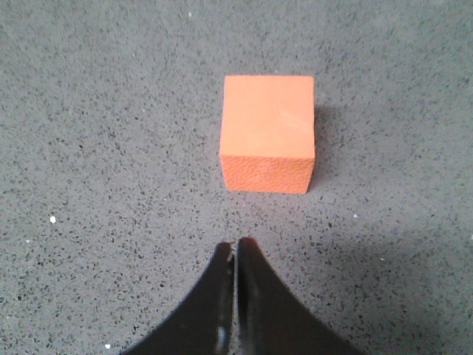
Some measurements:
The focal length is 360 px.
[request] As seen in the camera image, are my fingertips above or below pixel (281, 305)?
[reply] Above
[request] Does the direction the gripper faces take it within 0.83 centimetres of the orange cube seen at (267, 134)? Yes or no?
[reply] No
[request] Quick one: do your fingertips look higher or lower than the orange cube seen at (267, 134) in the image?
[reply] Lower
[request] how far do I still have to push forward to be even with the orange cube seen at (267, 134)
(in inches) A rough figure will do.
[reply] 5 inches
